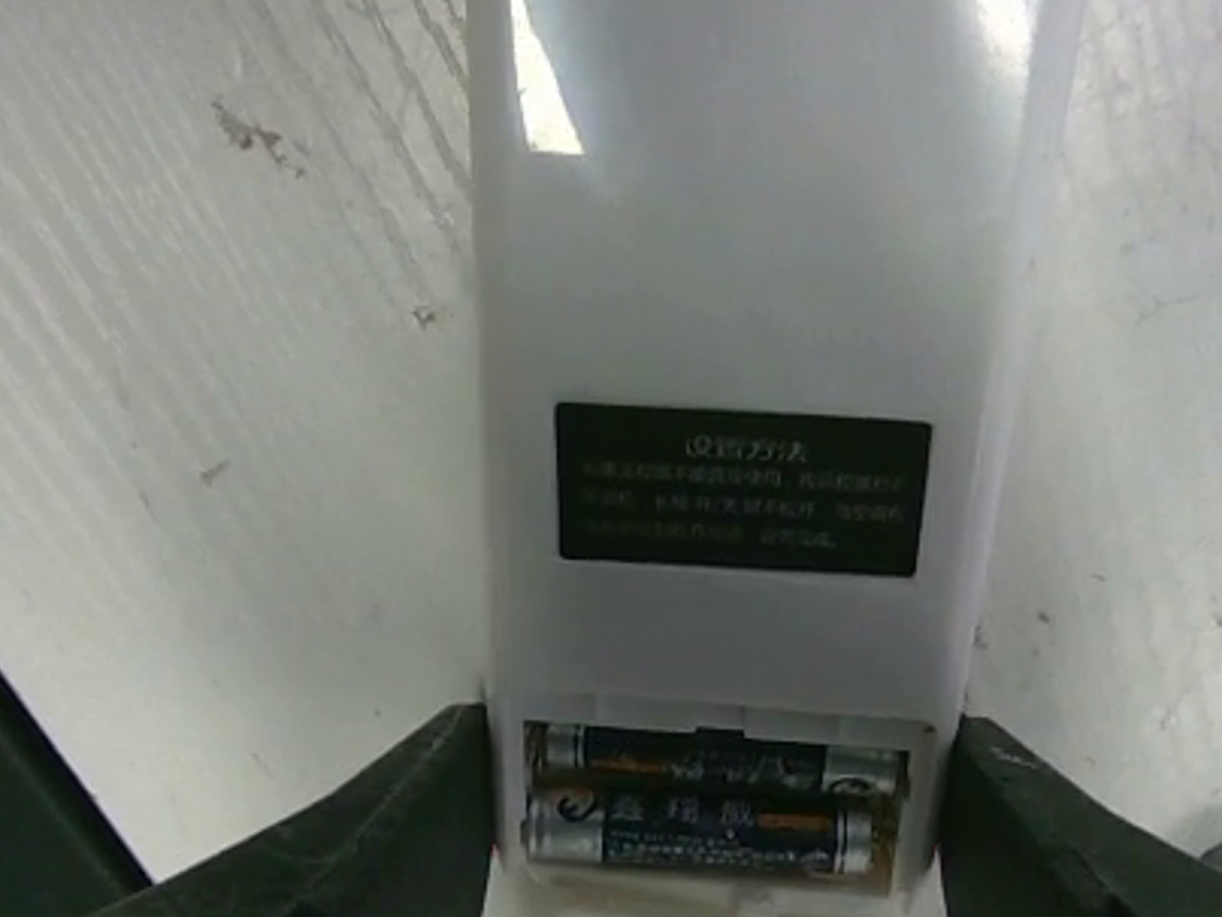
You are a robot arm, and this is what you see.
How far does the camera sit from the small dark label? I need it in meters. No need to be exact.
~0.12 m
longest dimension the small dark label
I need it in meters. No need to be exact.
~0.04 m
